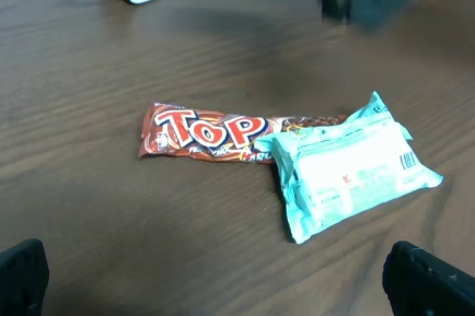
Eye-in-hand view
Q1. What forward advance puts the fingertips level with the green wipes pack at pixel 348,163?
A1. About 14.1 centimetres along the axis.

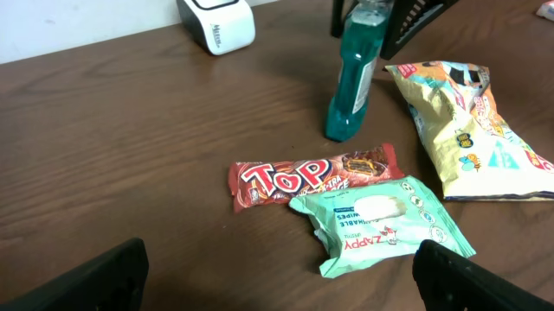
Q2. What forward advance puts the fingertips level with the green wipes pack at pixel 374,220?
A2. About 10.2 centimetres along the axis.

